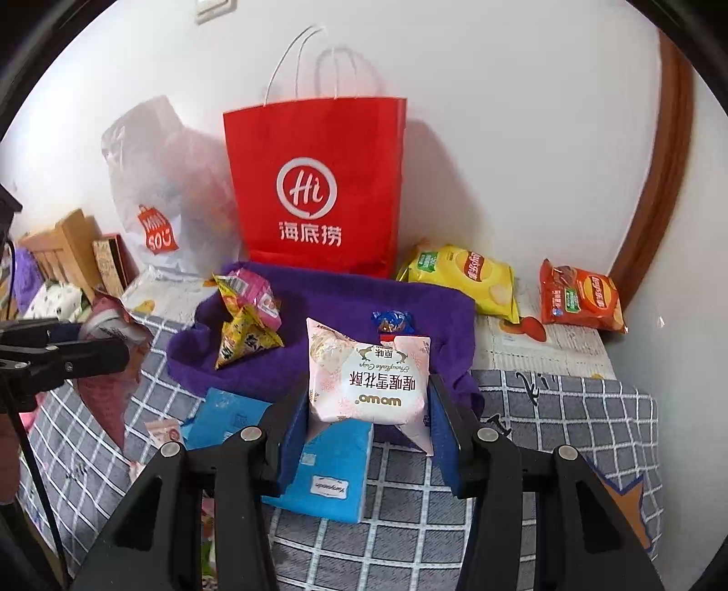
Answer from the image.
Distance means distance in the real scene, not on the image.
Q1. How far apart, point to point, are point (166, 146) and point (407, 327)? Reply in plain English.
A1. roughly 421 millimetres

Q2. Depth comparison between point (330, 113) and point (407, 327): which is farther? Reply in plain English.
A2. The more distant is point (407, 327).

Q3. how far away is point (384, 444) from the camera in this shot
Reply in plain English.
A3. Depth: 248 millimetres.

